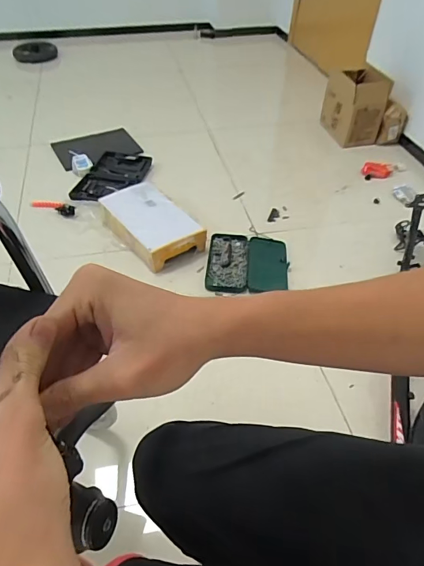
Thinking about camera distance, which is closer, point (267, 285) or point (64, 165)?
point (267, 285)

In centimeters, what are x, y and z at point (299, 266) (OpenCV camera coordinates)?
(26.8, -4.7, 133.4)

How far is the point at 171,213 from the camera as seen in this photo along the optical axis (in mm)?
1395

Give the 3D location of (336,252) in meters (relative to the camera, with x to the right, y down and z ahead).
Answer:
(0.403, -0.096, 1.420)

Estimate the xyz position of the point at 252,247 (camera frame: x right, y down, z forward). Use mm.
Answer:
(129, -109, 1376)

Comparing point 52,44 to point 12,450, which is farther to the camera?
point 52,44

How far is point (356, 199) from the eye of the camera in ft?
5.317

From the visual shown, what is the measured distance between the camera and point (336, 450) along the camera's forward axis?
0.380 m

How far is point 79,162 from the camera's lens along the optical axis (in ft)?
5.388

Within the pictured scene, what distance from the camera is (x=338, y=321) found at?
270 millimetres

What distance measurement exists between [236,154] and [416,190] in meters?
0.735

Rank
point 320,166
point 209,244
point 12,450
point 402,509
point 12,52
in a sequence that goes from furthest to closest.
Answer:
point 12,52, point 320,166, point 209,244, point 402,509, point 12,450

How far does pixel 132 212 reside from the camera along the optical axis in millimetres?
1354

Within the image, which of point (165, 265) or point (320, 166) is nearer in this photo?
point (165, 265)

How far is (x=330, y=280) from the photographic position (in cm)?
131.5

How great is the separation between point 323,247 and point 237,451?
113.6 centimetres

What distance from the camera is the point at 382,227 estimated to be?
4.914ft

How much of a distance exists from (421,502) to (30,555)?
1.044 ft

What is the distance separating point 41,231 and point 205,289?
0.638 metres

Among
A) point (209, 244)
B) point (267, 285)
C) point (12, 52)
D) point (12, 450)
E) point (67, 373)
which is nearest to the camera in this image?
point (12, 450)

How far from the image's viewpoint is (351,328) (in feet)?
0.885

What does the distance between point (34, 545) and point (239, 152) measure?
1.906 metres

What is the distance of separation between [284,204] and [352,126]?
56.8 cm
